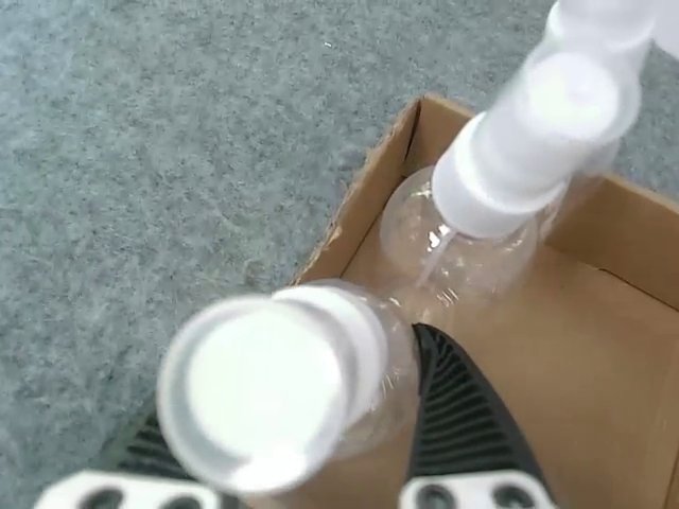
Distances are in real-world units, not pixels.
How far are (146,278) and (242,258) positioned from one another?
0.159 ft

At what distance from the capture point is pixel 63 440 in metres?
0.211

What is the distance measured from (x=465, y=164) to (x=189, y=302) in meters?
0.160

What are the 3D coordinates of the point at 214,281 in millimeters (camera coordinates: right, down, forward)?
(-62, 14, 249)

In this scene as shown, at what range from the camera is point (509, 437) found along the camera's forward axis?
3.37 inches

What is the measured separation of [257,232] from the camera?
0.865 ft

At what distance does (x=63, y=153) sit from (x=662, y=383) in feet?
1.119

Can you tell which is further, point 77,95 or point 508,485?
point 77,95

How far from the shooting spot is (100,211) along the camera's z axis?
26.0 cm

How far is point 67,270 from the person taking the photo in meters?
0.242

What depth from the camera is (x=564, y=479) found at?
0.222 m

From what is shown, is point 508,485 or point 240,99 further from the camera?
point 240,99

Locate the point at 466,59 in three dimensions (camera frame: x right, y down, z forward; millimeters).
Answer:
(86, -128, 318)

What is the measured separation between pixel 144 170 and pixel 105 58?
0.083 metres

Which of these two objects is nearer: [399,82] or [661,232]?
[661,232]

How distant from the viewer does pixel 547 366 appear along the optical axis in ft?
0.793

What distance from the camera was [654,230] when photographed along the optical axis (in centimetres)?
22.4
